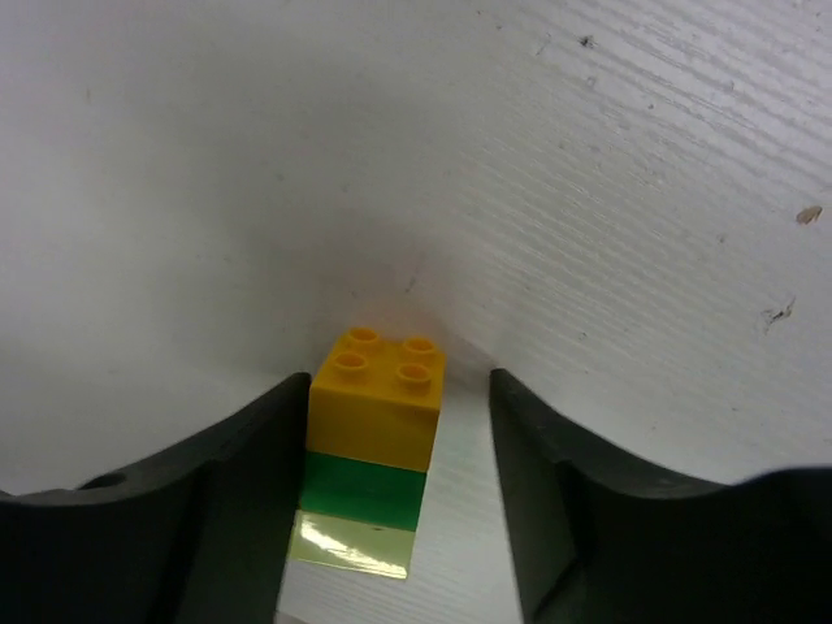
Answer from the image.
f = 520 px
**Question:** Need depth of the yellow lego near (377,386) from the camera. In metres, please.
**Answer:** 0.13 m

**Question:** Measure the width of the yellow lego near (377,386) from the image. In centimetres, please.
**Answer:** 3 cm

